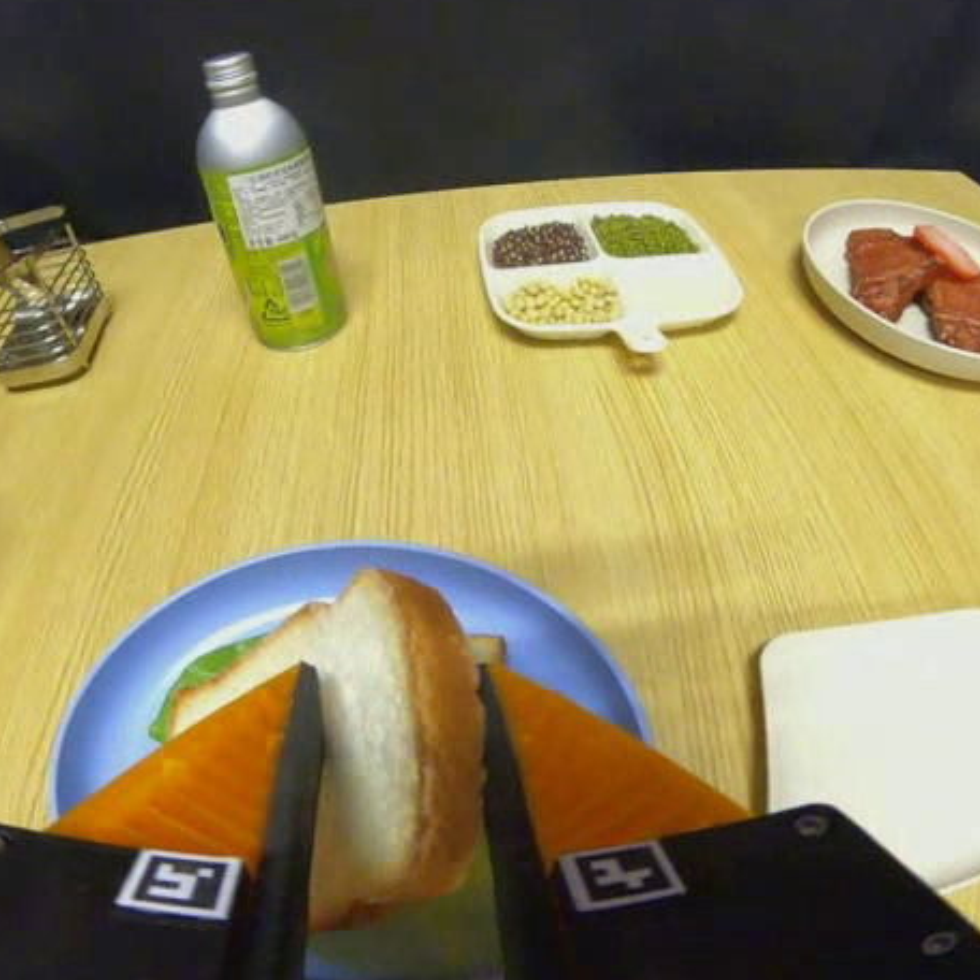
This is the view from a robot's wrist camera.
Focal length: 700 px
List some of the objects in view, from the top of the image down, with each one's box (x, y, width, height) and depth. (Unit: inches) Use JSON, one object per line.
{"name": "green silver bottle", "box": [196, 52, 150, 298], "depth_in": 14.0}
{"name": "white divided dish", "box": [477, 202, 267, 150], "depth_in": 16.2}
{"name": "red meat piece", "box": [847, 228, 94, 92], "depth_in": 14.8}

